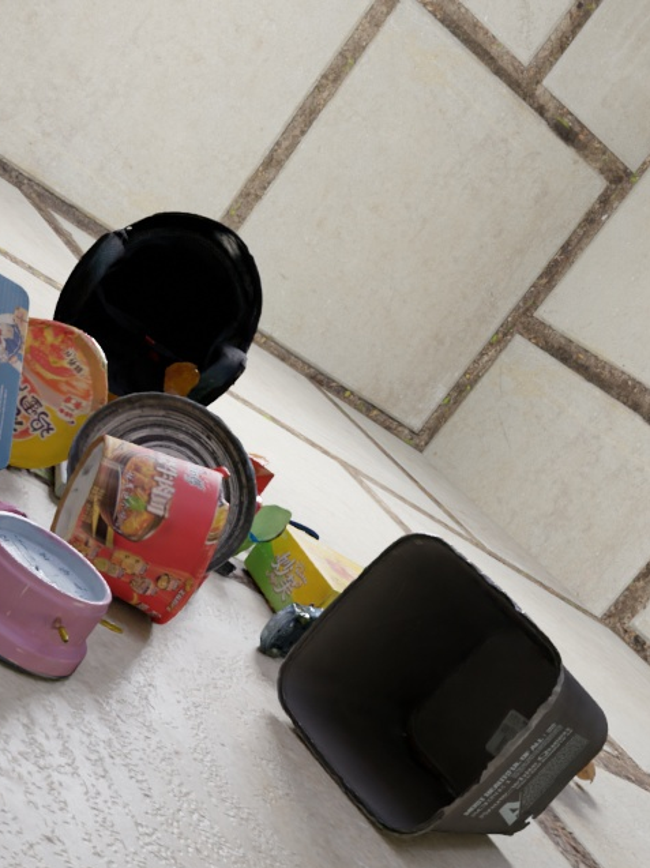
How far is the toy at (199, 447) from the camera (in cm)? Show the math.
Endpoints: (98, 410), (253, 545)
Physical span ≈ 22.0 cm
Span in the image = sqrt((253 - 98)^2 + (545 - 410)^2) = 206 px
Focal length ≈ 1250 px
Depth = focal length * physical span / span in the image = 1250 * 22.0 / 206 = 133.5 cm
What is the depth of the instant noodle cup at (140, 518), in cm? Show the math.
Endpoints: (60, 496), (214, 553)
Physical span ≈ 13.2 cm
Span in the image = sqrt((214 - 60)^2 + (553 - 496)^2) = 164 px
Depth = focal length * physical span / span in the image = 1250 * 13.2 / 164 = 100.6 cm
